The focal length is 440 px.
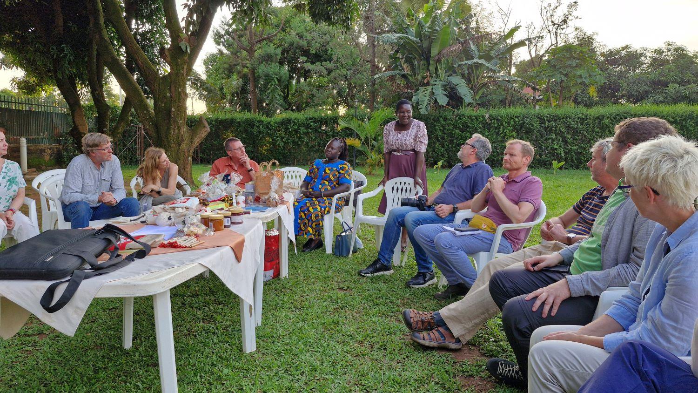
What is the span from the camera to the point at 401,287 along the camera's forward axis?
13.9ft

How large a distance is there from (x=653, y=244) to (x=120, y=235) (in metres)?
2.51

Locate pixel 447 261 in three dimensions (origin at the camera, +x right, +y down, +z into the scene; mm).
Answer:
(835, 548, 3717)

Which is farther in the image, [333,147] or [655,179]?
[333,147]

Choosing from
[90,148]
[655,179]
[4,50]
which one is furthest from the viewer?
[4,50]

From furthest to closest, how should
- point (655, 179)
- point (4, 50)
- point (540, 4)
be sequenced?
point (540, 4), point (4, 50), point (655, 179)

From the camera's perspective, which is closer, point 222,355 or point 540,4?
point 222,355

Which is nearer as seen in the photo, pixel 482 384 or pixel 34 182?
pixel 482 384

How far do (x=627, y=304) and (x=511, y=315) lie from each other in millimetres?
564

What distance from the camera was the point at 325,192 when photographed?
5.62 m

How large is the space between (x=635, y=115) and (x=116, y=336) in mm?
16313

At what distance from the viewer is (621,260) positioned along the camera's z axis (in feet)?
7.26

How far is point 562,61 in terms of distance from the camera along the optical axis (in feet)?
56.4

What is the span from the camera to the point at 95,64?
11500 mm

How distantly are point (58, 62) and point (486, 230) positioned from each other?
12.1m

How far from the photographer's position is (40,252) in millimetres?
1803

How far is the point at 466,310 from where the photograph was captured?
112 inches

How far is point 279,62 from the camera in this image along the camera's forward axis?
2580 cm

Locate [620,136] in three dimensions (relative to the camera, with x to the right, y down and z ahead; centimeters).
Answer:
(142, -32, 230)

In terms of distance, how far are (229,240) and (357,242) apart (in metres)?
3.24

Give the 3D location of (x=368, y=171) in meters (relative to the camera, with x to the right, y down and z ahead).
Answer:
(0.61, -0.80, 13.89)

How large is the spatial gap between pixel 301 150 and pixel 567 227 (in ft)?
45.7

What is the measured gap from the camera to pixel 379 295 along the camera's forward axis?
402 centimetres
